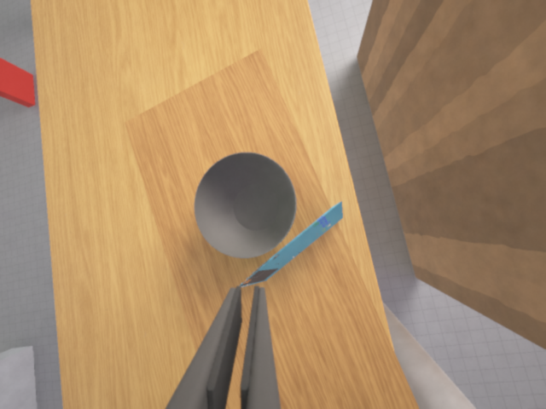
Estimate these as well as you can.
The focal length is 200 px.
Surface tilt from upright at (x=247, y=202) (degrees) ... 90
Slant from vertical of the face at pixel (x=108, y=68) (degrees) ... 90
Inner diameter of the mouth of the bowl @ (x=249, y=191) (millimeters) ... 136
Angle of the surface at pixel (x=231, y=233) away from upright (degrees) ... 38
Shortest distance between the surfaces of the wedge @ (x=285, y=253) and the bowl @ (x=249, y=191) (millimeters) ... 8
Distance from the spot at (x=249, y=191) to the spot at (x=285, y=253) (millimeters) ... 127
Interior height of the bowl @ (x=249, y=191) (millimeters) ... 63
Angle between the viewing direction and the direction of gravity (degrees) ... 11
